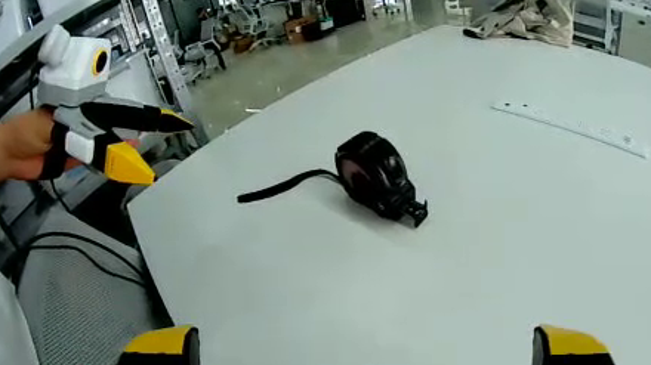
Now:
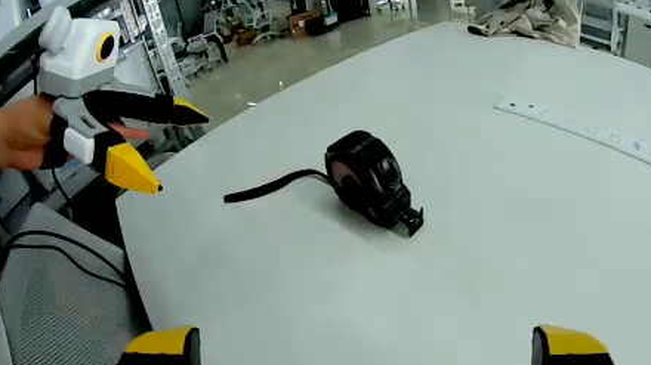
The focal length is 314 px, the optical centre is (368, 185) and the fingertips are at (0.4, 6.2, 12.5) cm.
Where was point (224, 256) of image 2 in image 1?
[238, 254]
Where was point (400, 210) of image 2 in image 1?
[405, 203]
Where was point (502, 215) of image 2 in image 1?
[500, 207]
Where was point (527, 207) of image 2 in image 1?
[524, 200]
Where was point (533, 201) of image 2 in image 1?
[529, 194]
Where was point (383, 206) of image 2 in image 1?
[391, 199]
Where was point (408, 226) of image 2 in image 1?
[414, 217]
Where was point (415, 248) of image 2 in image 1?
[420, 242]
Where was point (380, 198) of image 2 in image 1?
[388, 192]
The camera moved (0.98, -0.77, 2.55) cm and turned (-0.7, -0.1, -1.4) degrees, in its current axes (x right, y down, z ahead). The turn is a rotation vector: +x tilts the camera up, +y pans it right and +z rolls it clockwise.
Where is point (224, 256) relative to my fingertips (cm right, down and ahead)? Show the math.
In image 1: (238, 254)
Lens distortion: too large to triangulate
Estimated depth: about 32.6 cm
Right of the camera: about -16.5 cm
Down from the camera: about 8.2 cm
Offset = (right, down, depth) - fingertips = (-16.5, 8.2, 32.6) - (0.4, 6.2, 12.5) = (-16.9, 2.0, 20.1) cm
Between the fingers? no
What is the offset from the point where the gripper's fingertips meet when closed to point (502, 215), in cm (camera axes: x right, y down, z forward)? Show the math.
In image 1: (500, 207)
Lens distortion: small
With the camera's turn undone = (500, 207) rotated by (0.7, 0.1, 1.4) degrees = (500, 206)
Disparity in y = 206 - 215 = -9 px, too small to triangulate
Estimated depth: about 31.2 cm
Right of the camera: about 14.3 cm
Down from the camera: about 3.2 cm
Offset = (right, down, depth) - fingertips = (14.3, 3.2, 31.2) - (0.4, 6.2, 12.5) = (13.9, -3.0, 18.7) cm
Between the fingers? no
